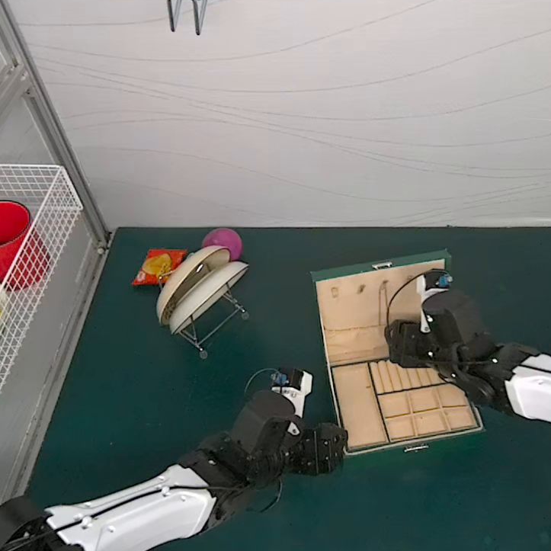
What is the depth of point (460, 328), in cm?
68.9
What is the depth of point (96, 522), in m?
0.488
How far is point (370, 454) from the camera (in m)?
0.849
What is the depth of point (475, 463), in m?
0.879
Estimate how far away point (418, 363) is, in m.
0.826
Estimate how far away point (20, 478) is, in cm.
93.8
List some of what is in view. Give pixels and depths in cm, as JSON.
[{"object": "red snack packet", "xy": [158, 264], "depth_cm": 114.8}, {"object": "pink ball", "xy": [226, 238], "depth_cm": 114.5}, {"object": "wire plate rack", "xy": [229, 305], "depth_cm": 107.8}, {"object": "cream plate front", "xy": [225, 280], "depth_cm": 91.7}]
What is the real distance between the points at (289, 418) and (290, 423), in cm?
1.7
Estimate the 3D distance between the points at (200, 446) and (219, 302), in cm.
42.0
